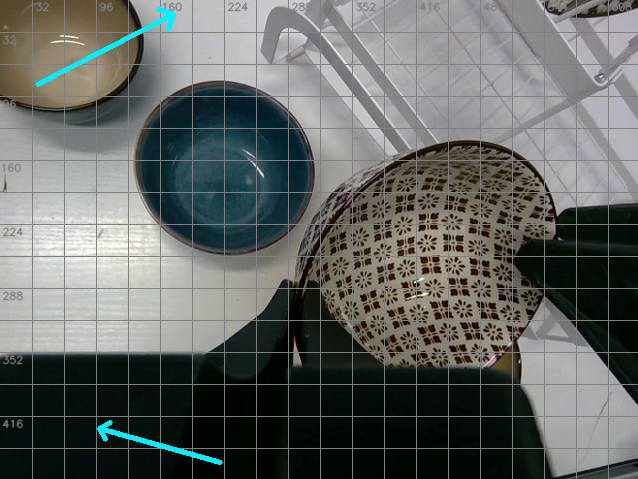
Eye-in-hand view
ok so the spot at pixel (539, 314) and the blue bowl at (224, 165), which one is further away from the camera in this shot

spot at pixel (539, 314)

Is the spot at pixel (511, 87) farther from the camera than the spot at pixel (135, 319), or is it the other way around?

spot at pixel (511, 87)

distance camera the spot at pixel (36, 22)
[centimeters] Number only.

31

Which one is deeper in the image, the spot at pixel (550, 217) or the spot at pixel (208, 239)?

spot at pixel (208, 239)

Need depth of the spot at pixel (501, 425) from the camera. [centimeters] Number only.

3

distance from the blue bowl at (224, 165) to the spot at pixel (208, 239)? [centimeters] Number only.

8

